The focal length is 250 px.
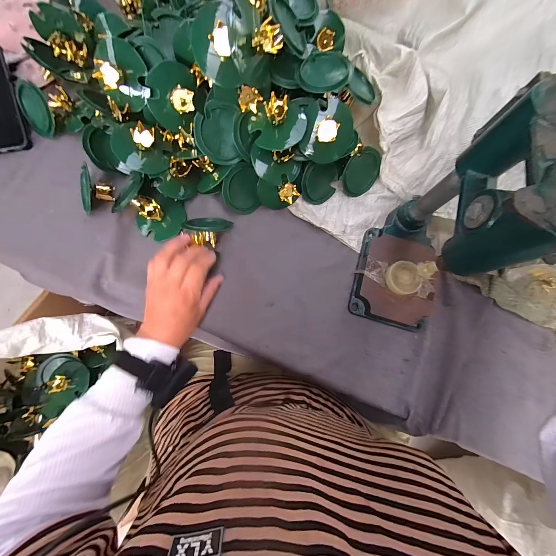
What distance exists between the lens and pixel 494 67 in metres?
0.409

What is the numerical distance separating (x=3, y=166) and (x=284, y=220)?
1.508 feet

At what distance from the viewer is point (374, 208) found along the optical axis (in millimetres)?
423

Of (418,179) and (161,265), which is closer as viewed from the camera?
(161,265)

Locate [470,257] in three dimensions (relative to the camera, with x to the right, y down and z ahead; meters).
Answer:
(0.186, -0.020, 0.238)

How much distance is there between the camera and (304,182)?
0.387 m

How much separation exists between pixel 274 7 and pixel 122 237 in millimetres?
364

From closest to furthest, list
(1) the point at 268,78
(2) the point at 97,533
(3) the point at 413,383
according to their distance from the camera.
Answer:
(2) the point at 97,533 → (1) the point at 268,78 → (3) the point at 413,383

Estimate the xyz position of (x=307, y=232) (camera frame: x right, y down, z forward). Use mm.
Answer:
(49, -75, 406)

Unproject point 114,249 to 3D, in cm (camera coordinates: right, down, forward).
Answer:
(-24.7, -4.3, 37.3)

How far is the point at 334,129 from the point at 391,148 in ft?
0.480

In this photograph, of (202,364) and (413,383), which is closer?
(413,383)

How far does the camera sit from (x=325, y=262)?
402 mm

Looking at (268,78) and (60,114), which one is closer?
(268,78)

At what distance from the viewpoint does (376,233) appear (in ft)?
1.376

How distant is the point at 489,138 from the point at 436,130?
0.203 m

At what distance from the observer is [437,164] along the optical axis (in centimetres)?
41.5

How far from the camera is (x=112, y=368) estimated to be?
29.5 cm

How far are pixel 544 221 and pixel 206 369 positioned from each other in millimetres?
477

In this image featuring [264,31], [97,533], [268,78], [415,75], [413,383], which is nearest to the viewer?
[97,533]

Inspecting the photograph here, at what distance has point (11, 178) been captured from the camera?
15.56 inches

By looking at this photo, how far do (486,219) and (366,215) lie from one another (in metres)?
0.215

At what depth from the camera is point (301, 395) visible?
0.379 meters
